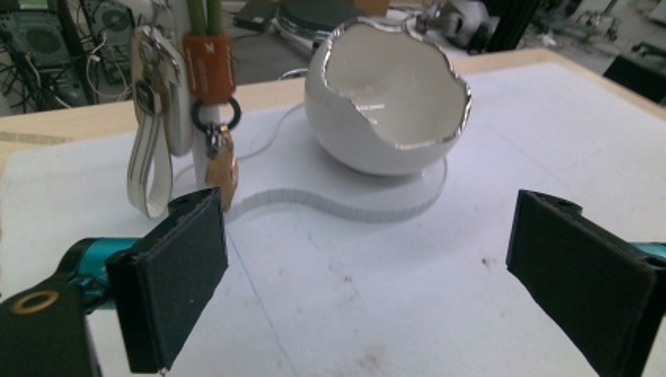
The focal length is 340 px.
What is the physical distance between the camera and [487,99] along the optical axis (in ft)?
1.55

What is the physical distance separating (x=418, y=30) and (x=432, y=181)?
240.6 centimetres

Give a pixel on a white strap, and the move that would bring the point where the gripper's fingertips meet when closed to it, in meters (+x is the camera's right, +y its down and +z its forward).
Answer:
(153, 118), offset (-0.111, -0.047, 0.077)

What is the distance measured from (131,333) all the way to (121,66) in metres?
1.64

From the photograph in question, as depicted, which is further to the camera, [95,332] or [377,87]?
[377,87]

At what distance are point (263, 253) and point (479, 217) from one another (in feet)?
0.63

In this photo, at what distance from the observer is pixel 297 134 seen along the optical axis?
0.33 meters

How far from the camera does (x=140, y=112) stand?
192 mm

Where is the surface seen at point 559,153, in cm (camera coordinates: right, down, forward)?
(27.1, -4.2, 40.5)

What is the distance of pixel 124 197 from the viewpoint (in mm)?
258

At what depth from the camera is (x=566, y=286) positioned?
76 millimetres

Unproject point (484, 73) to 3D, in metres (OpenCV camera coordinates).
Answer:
(0.240, -0.184, 0.539)

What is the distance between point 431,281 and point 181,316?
20.8 cm

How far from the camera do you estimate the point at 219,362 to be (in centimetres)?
19.0

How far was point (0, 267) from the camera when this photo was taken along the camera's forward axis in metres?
0.21

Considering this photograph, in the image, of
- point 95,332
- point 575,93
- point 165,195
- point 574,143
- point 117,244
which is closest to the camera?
point 117,244

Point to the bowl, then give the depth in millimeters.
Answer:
(388, 98), 325 millimeters

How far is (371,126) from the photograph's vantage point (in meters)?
0.23

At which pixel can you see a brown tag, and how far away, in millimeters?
[222, 173], 222 millimeters

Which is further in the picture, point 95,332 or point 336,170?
point 336,170
